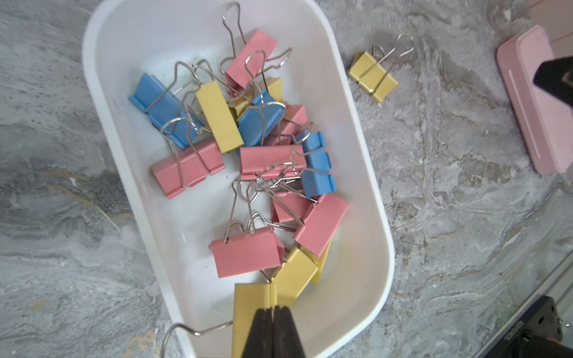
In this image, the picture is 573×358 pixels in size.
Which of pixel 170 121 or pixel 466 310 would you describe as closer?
pixel 170 121

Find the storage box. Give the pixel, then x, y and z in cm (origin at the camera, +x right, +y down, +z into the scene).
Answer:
(174, 4), at (-6.9, -9.9, 14.5)

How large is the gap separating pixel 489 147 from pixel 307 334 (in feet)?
1.18

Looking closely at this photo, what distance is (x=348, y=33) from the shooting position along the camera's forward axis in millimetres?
269

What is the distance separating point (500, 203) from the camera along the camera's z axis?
371 mm

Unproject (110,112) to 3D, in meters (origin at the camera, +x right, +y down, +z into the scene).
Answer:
(-0.094, -0.033, 0.125)

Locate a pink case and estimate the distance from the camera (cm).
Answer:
[533,106], 37.6 cm

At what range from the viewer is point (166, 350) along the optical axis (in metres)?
0.18

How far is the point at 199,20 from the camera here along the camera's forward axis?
166 mm

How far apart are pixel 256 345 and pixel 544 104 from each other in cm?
51.0

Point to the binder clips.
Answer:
(271, 160)

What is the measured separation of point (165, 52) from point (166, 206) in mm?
109

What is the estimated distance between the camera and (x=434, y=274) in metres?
0.31

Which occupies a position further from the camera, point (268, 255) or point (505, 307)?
point (505, 307)

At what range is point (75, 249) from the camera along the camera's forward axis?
6.38 inches

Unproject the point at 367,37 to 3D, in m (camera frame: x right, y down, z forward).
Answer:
(0.089, -0.149, 0.280)

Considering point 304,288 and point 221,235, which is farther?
point 304,288

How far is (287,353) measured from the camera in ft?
0.22

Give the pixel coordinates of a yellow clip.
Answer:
(251, 301)

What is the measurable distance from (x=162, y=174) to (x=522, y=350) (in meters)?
0.49

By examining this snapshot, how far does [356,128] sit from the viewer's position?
183 mm
